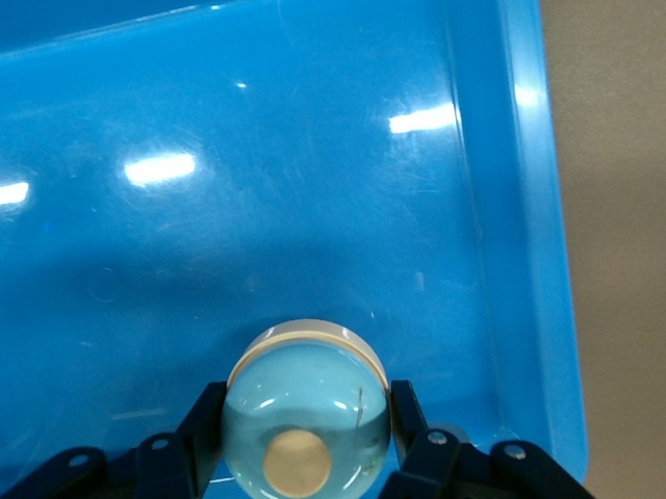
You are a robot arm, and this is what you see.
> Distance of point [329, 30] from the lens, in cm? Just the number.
16.6
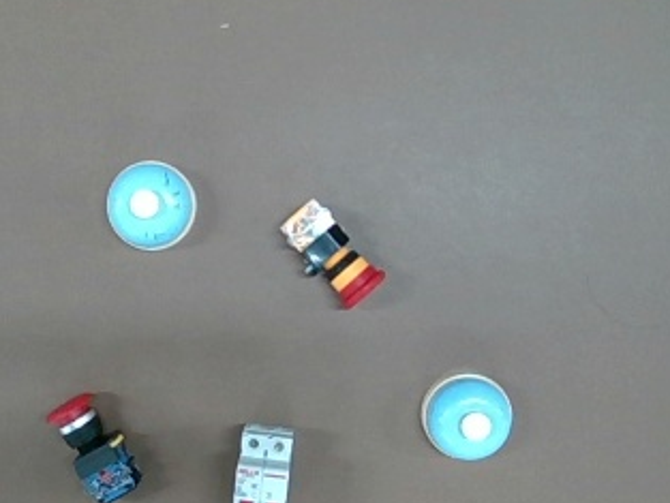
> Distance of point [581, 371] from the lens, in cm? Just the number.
61.3
